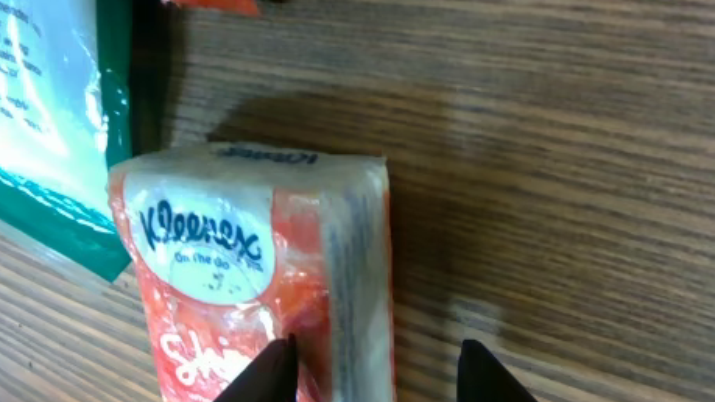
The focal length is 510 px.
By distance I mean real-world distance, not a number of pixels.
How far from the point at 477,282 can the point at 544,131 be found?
0.109 ft

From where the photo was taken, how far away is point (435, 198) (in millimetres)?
98

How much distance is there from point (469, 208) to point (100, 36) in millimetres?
83

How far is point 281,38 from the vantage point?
0.10 m

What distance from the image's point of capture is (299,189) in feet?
0.28

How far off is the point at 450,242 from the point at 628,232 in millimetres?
32

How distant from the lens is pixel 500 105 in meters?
0.09

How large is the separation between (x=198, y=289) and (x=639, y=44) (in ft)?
0.29

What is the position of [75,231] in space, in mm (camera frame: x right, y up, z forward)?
(-75, -8, 138)

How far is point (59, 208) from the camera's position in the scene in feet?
0.45

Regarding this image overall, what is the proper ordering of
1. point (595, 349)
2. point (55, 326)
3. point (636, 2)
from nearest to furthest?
point (636, 2), point (595, 349), point (55, 326)

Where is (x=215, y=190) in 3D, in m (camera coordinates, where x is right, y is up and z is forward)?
(-0.025, 0.002, 0.091)

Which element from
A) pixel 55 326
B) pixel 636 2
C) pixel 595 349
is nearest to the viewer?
pixel 636 2

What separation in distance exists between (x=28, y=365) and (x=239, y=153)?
16.7 cm

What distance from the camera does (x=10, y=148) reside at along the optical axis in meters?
0.14

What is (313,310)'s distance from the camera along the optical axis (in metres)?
0.09

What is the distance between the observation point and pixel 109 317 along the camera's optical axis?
16.9cm

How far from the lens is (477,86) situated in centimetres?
8.7

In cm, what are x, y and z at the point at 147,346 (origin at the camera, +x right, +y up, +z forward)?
(-6.6, -4.6, 16.4)

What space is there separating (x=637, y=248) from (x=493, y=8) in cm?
4.7

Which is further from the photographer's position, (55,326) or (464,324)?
(55,326)

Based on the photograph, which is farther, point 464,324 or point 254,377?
point 464,324

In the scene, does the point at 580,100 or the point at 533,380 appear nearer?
the point at 580,100
